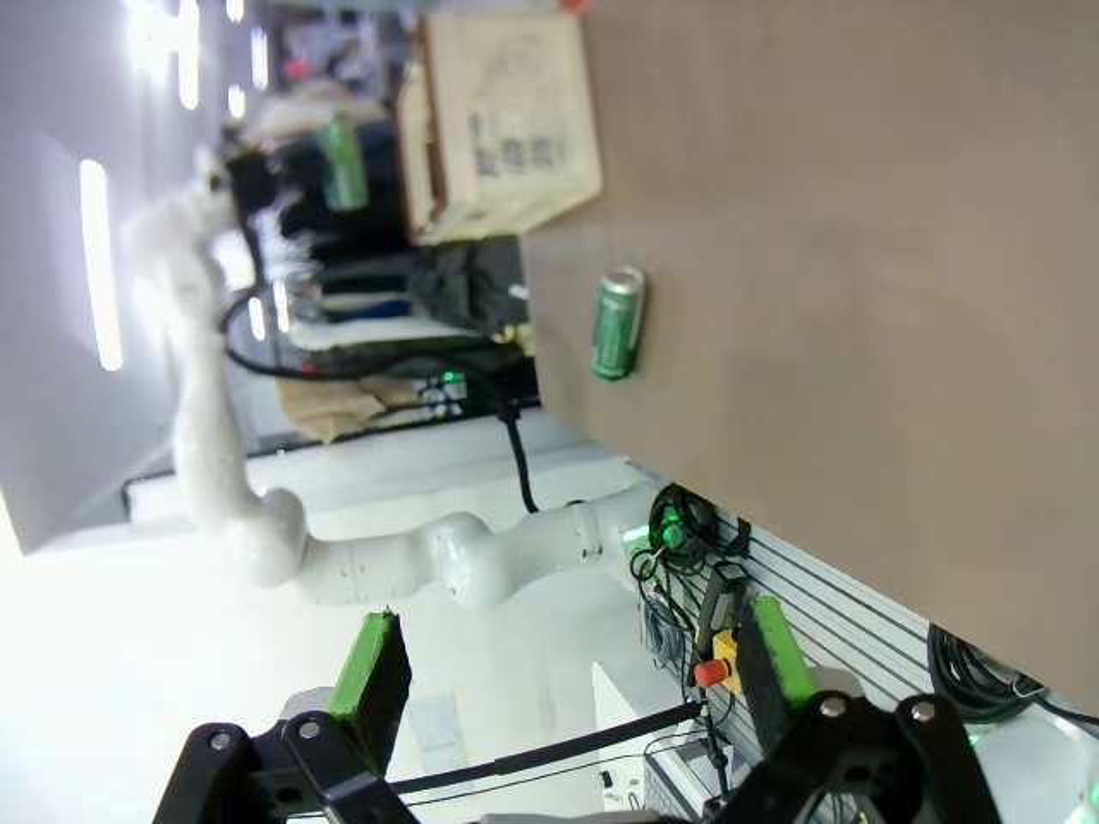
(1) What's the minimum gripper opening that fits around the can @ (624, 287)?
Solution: The real-world width of the can @ (624, 287) is close to 5.1 cm.
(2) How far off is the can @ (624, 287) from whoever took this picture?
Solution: The can @ (624, 287) is at a depth of 66.7 cm.
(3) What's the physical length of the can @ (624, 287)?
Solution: A ruler laid along the can @ (624, 287) would read about 13.5 cm.
